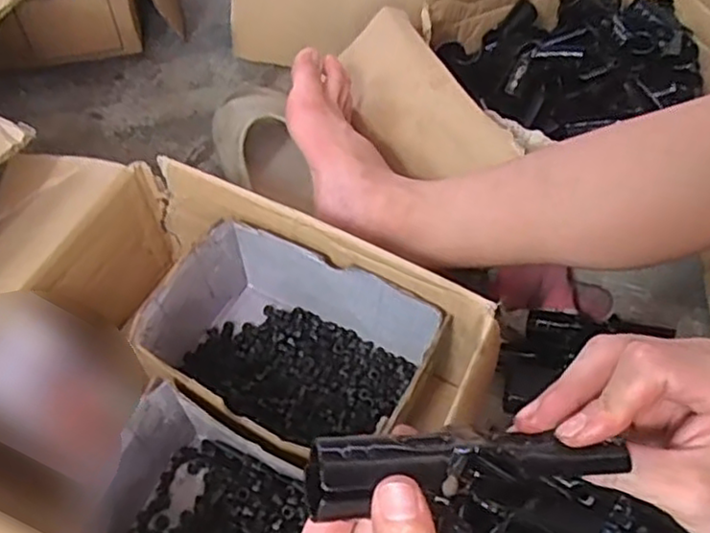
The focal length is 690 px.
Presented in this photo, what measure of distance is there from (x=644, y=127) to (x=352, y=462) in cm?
37.4

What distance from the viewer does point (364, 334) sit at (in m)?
0.62

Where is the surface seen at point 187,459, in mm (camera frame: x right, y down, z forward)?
(-135, 156, 559)

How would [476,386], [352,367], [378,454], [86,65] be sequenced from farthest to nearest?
[86,65], [352,367], [476,386], [378,454]

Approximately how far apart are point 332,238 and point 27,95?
51.3 centimetres

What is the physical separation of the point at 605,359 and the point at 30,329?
408 mm

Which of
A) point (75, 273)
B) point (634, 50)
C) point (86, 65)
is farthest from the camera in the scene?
point (86, 65)

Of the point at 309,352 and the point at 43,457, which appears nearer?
the point at 43,457

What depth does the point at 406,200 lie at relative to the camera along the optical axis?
23.39 inches

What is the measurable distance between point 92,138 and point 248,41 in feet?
0.75

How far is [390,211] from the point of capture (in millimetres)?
597

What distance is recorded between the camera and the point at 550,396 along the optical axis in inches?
11.70

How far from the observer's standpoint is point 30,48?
2.784ft

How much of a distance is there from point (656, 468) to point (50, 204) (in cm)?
49.5

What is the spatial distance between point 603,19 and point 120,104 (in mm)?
573

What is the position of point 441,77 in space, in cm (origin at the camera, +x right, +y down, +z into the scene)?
(8.3, -18.2, 66.6)

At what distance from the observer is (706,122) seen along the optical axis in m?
0.48

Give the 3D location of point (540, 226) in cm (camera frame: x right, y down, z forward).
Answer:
(14.7, -3.1, 54.8)

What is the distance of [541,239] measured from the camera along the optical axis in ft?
1.81

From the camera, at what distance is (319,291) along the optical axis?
1.992 feet

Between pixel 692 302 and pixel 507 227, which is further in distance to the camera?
pixel 692 302

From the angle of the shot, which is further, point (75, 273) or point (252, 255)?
point (252, 255)

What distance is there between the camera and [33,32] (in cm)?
83.0
